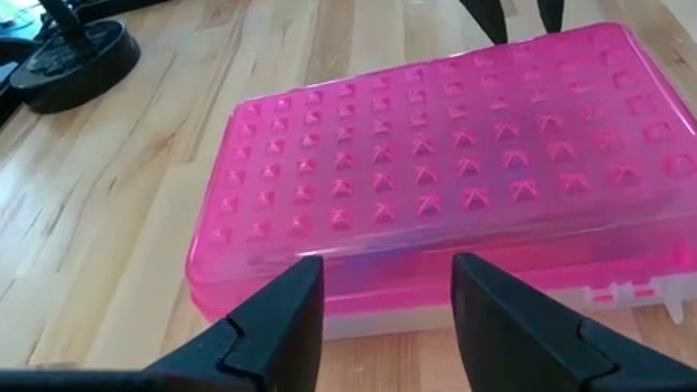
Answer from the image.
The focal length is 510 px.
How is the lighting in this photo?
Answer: The scene is brightly lit, with a pale glare on the left side of the wooden surface.
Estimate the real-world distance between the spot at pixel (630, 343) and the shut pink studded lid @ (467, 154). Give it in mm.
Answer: 139 millimetres
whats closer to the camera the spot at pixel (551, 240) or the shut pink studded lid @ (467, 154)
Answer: the spot at pixel (551, 240)
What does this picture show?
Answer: A closed plastic box with a translucent pink, studded lid sits on a light wooden surface, with dark gripper fingers reaching in from the bottom edge.
